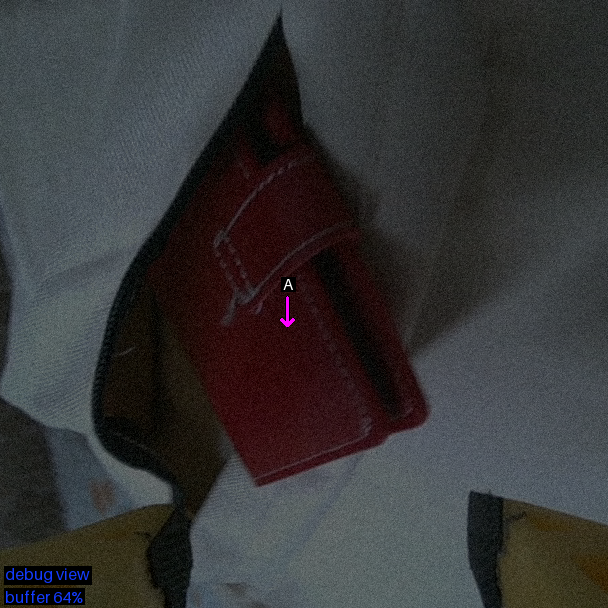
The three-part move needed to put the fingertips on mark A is 0.9 centimeters to the left, 1.9 centimeters up and 4.2 centimeters forward.
